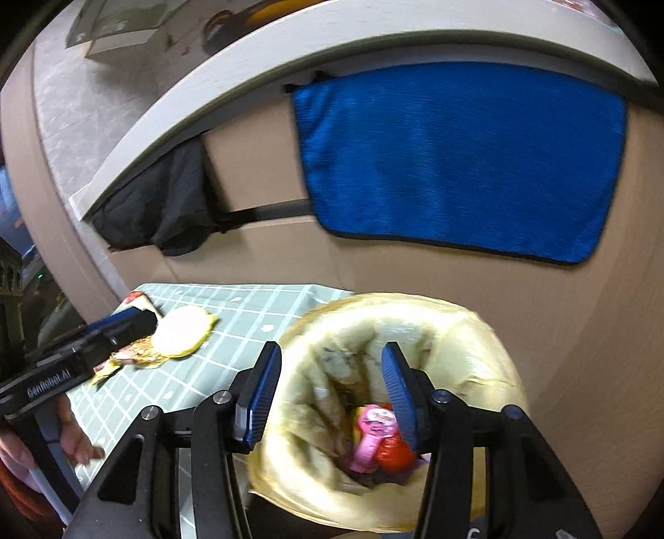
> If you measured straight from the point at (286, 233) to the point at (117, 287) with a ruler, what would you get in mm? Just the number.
890
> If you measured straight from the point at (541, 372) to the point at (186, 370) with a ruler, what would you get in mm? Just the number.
604
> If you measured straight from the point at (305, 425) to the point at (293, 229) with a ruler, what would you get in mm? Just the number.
239
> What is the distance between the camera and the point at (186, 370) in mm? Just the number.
309
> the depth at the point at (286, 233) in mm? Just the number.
342
